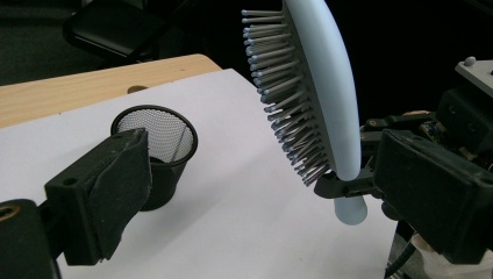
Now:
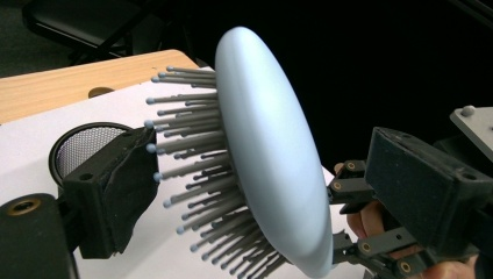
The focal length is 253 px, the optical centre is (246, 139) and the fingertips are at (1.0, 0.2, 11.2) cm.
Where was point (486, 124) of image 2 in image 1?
[487, 70]
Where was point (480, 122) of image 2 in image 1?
[482, 69]
